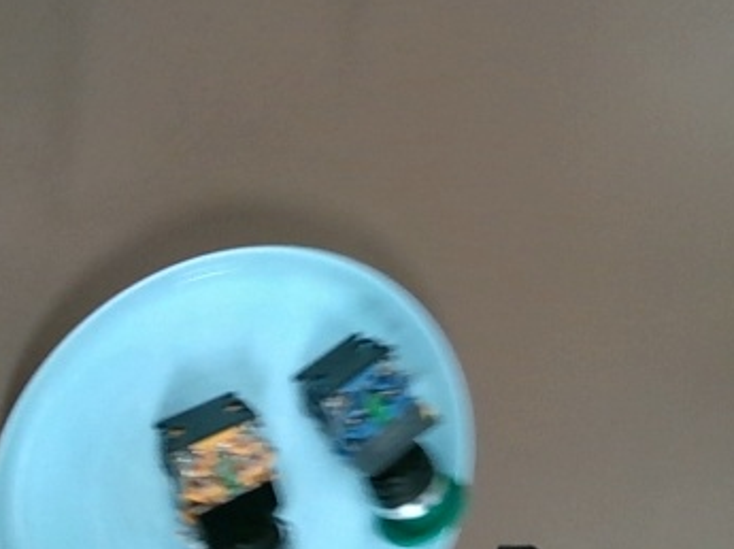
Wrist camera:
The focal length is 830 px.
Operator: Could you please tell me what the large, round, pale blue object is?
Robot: A plate.
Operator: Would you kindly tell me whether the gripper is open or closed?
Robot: I'm afraid that can't be told, as the gripper's fingers aren't clearly visible in the photo.
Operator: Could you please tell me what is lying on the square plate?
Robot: The plate is actually round, and it holds two small components with black parts.
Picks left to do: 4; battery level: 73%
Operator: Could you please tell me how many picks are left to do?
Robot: There are 4 picks left to do.
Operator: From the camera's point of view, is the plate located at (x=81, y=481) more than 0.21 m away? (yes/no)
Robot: Yes
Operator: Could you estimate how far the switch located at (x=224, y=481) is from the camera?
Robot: 0.277 m
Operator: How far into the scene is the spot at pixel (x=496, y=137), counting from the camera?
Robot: 0.341 m
